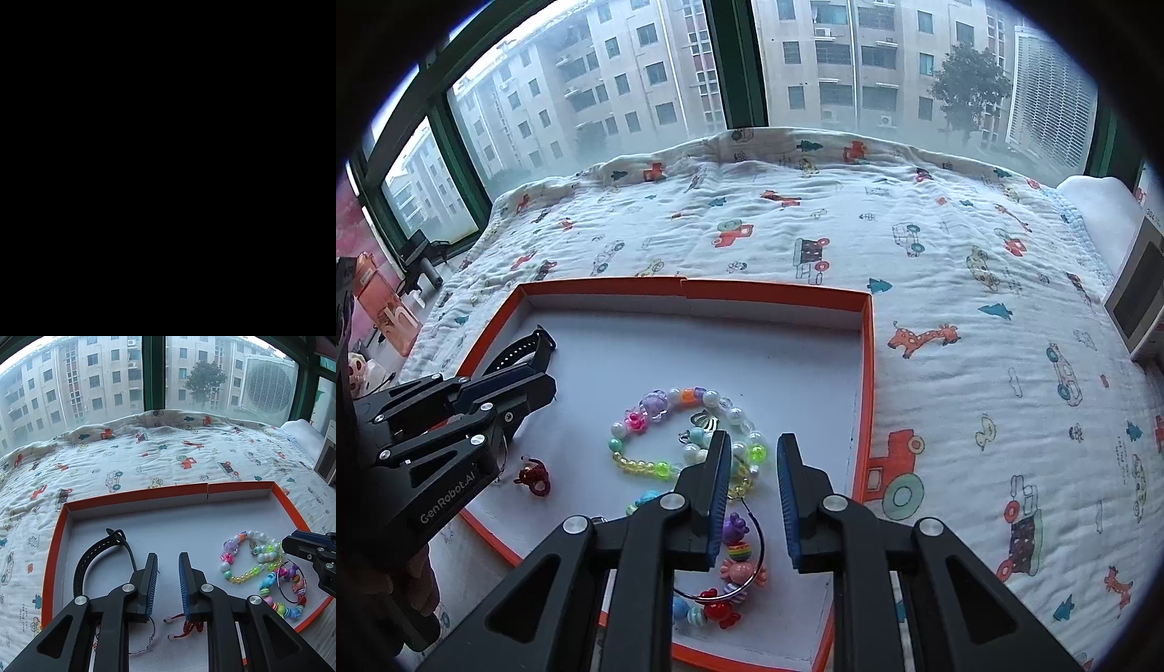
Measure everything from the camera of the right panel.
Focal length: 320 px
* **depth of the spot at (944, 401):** 6 inches.
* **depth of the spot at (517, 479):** 6 inches.
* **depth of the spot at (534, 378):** 6 inches.
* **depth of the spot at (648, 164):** 15 inches.
